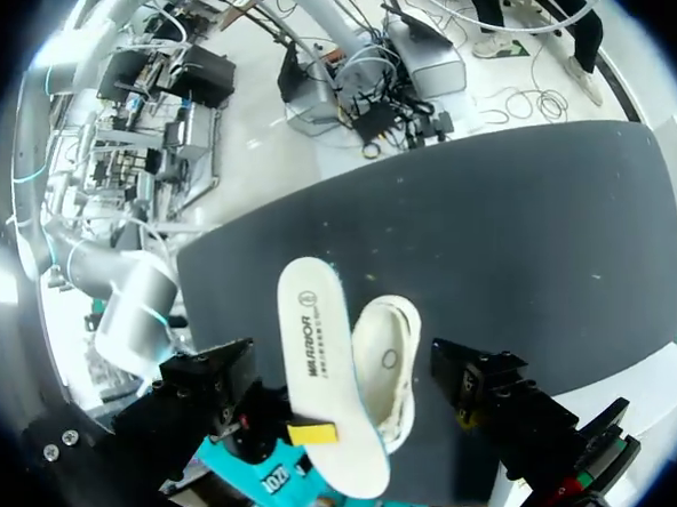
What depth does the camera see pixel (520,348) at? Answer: approx. 226 millimeters
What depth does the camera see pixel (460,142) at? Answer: approx. 259 millimeters
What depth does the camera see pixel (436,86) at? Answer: approx. 758 millimeters
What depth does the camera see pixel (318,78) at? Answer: approx. 841 millimeters
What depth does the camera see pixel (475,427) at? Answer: approx. 54 millimeters
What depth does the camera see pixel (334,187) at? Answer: approx. 348 millimeters
